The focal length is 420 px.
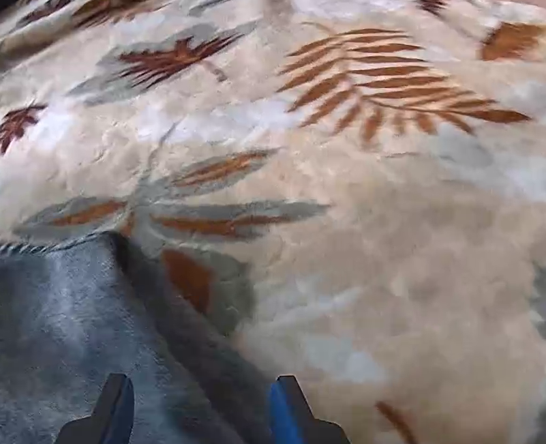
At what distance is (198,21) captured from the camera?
0.369m

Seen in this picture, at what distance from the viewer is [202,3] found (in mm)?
413

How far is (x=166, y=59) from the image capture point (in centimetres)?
31.9

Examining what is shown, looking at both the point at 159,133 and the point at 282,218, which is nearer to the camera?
the point at 282,218

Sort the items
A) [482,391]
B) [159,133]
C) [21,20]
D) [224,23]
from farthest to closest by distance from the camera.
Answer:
[21,20] → [224,23] → [159,133] → [482,391]

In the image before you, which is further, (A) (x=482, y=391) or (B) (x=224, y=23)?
(B) (x=224, y=23)

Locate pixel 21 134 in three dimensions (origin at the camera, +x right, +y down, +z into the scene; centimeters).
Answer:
(-19.5, -7.6, 28.5)

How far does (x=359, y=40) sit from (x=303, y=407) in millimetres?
272

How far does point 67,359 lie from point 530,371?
170mm

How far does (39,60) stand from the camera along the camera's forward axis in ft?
1.268

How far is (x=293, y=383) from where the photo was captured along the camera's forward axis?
11.1 cm

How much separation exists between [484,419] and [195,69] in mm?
283

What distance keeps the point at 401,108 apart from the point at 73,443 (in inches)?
8.83

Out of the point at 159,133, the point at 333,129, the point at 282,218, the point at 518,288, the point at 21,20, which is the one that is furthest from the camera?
the point at 21,20

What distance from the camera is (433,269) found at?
161 mm

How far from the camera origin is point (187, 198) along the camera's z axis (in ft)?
0.678

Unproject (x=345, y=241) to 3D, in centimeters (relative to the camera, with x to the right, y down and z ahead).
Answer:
(3.1, 0.8, 17.7)

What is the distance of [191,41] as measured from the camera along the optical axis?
1.105 ft

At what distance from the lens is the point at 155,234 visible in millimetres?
194

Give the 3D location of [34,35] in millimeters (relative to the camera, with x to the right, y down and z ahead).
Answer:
(-280, -244, 422)

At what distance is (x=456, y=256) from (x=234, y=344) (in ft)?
0.320

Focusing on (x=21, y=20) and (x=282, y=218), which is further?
(x=21, y=20)

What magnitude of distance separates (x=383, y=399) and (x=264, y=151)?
0.456 feet
